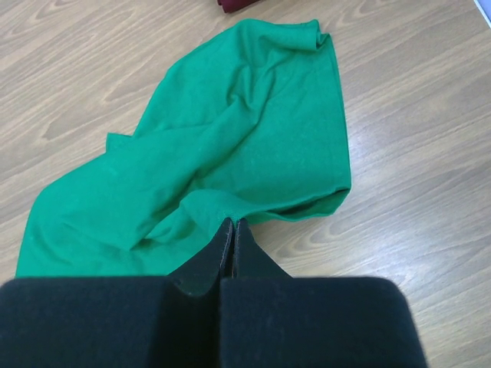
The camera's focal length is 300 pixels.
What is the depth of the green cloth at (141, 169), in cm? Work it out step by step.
Actual size ≈ 41.6 cm
Endpoints: (31, 210), (341, 97)
Apparent size = √((341 - 31)² + (210 - 97)²) = 330 px
Distance from the camera = focal length · actual size / apparent size = 300 · 41.6 / 330 = 37.8 cm
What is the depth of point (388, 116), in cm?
33.6
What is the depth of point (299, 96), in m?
0.35
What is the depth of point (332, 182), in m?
0.34
